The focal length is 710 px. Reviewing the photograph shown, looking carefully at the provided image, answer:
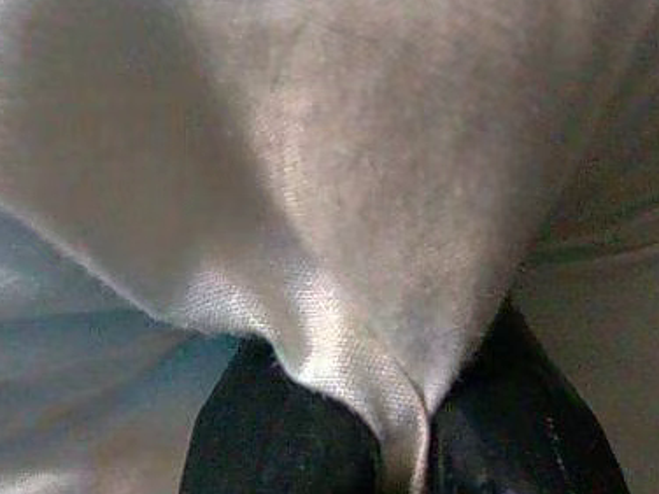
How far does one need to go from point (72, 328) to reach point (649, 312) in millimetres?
89

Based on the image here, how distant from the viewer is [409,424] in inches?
2.63

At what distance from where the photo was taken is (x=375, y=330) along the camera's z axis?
6.6cm

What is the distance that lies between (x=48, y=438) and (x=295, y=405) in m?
0.041

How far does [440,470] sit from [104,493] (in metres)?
0.047

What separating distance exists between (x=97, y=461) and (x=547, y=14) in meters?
0.073

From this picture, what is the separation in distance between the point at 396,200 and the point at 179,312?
0.024 meters

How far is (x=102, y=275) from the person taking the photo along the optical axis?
6.7cm

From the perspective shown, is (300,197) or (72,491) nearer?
(300,197)

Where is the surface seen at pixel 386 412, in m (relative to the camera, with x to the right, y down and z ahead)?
(0.005, 0.015, 0.066)

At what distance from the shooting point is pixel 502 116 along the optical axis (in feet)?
0.197

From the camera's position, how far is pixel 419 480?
6.8cm

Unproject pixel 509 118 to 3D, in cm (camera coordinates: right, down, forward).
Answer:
(1.5, -1.1, 6.0)

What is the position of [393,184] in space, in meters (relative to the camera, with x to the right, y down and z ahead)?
(0.005, -0.005, 0.060)

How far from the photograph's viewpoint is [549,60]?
0.062 metres

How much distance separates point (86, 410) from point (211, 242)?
0.037 metres

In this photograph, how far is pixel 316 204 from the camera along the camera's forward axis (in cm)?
6.1

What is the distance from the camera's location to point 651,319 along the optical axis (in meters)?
0.118

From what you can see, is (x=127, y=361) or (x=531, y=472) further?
(x=127, y=361)

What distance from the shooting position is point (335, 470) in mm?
63

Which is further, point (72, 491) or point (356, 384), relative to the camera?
point (72, 491)
